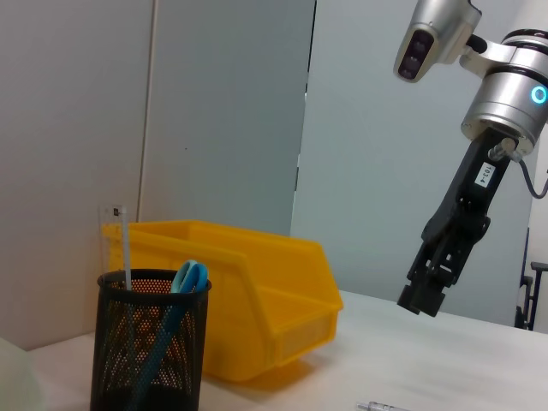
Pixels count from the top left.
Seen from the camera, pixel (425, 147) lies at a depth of 89.6 cm.
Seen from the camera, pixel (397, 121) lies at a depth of 90.7 cm.
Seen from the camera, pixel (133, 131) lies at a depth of 58.6 cm.
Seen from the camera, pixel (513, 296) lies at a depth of 88.1 cm.
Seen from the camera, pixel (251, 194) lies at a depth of 83.0 cm.
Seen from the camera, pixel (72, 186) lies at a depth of 52.6 cm.
